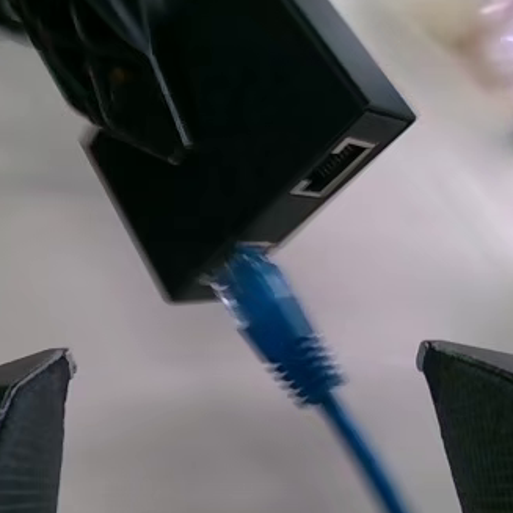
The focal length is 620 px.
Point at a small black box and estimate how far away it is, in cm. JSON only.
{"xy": [284, 99], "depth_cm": 11.8}
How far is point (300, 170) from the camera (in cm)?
12.0
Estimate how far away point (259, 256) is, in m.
0.136
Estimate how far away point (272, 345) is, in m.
0.132
